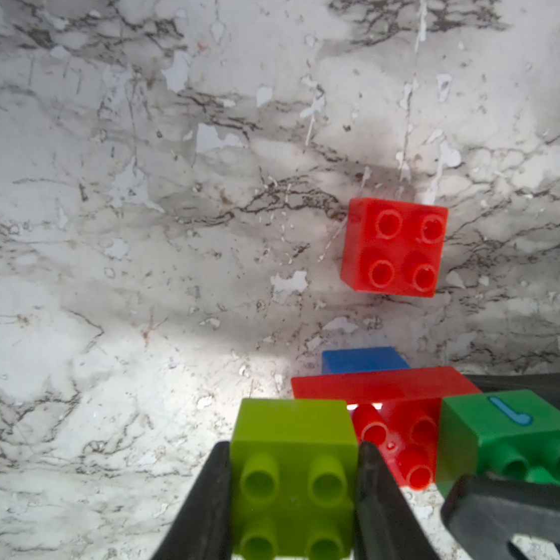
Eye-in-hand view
Query: From the camera's view, can you rule out the green brick seen at [509, 435] being to the left of the blue brick seen at [378, 358]?
Result: Yes.
Query: If crop_x is updated from the blue brick seen at [378, 358]'s center x to the green brick seen at [509, 435]'s center x, does the crop move toward the right or left?
Result: Right.
Query: Someone says the blue brick seen at [378, 358] is nearer to the camera than the green brick seen at [509, 435]. Are they right?
Result: No.
